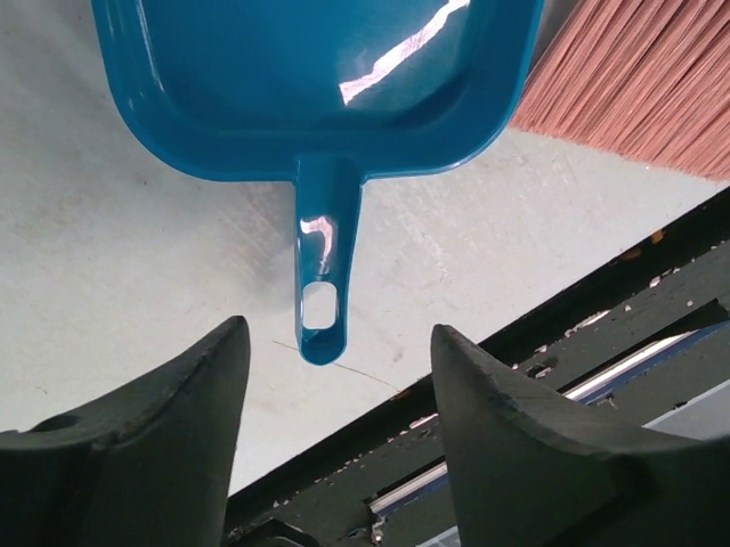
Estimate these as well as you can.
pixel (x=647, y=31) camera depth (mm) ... 162
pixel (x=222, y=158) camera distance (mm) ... 143
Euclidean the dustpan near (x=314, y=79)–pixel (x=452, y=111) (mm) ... 47
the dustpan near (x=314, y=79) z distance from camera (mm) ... 153
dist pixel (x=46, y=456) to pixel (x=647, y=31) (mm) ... 195
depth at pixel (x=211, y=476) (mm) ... 105
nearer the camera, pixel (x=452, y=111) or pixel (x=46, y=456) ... pixel (x=46, y=456)
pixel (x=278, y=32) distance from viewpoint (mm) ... 143
